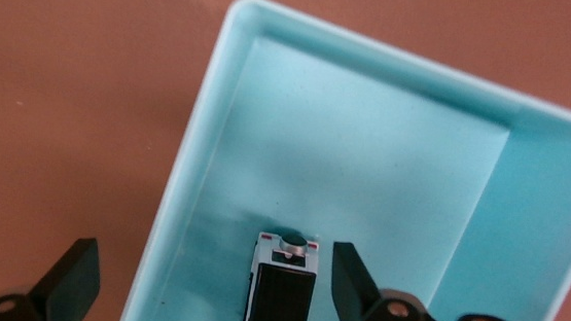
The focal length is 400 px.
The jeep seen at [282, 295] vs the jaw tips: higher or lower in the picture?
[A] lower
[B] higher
A
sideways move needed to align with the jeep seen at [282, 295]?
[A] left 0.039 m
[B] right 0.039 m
B
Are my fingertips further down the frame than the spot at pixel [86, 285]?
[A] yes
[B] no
B
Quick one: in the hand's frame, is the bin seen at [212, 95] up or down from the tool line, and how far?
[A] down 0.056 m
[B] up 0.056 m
B
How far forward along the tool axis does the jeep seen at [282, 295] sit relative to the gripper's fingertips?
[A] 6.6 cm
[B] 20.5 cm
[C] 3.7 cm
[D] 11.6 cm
D
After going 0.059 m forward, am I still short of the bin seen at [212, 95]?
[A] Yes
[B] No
A
